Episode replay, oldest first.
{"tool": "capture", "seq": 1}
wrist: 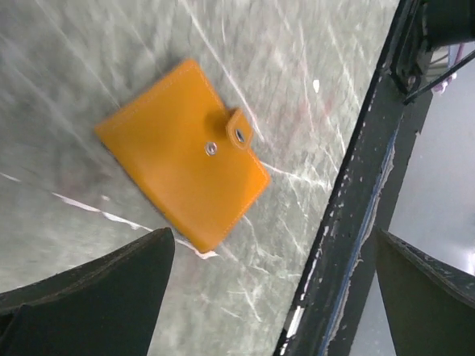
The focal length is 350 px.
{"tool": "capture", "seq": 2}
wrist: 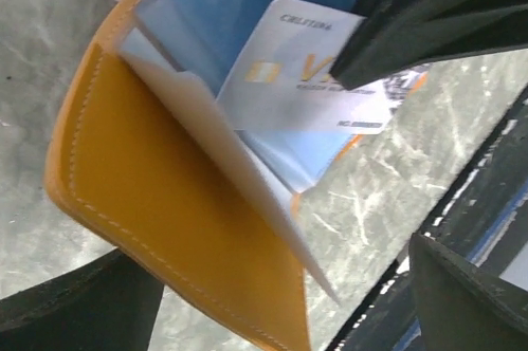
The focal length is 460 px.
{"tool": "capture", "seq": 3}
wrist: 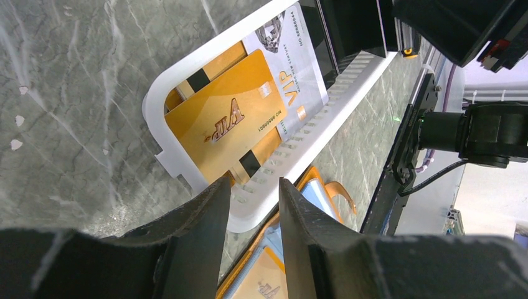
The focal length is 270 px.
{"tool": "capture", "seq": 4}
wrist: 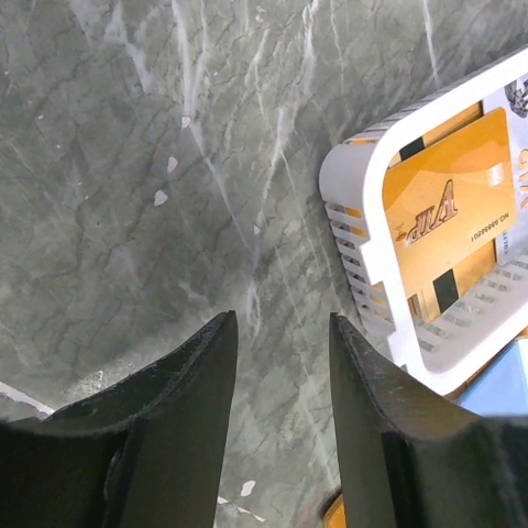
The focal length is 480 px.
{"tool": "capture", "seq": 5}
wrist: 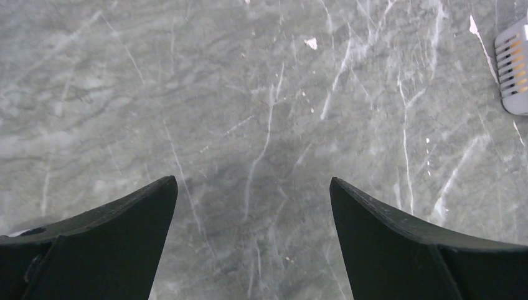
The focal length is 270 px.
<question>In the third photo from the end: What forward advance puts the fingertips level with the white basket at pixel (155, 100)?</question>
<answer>That'd be 19 millimetres.</answer>
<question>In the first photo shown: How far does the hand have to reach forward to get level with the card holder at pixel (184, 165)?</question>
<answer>69 millimetres or so.</answer>
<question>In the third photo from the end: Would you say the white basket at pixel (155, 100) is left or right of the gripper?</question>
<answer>That's left.</answer>
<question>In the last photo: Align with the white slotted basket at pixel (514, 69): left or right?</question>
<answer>Right!</answer>
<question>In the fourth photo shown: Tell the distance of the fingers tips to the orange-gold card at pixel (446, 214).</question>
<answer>Around 86 millimetres, I'd say.</answer>
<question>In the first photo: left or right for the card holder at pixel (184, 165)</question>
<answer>Left!</answer>
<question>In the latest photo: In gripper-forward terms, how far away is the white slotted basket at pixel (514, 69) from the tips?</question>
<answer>The white slotted basket at pixel (514, 69) is 138 millimetres ahead.</answer>
